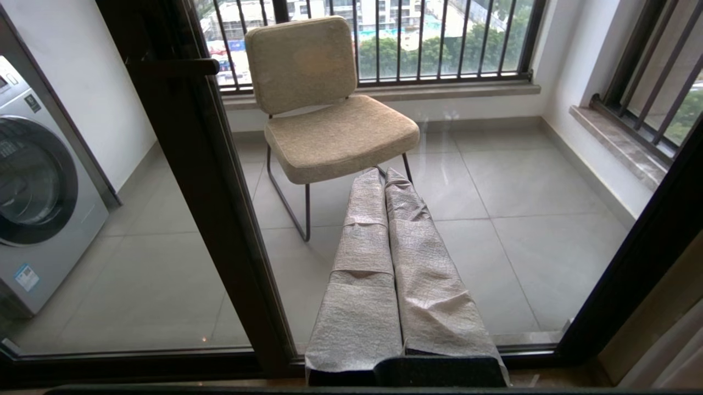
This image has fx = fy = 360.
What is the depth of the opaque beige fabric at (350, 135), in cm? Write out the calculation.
Actual size ~ 61.8 cm
Opposite edges: (276, 155), (410, 119)
Apparent size = sqrt((410 - 276)**2 + (155 - 119)**2) = 139 px
Distance from the camera = focal length * actual size / apparent size = 360 * 61.8 / 139 = 160.1 cm
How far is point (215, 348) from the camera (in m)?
1.207
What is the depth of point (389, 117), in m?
1.667
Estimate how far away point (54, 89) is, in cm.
151.4
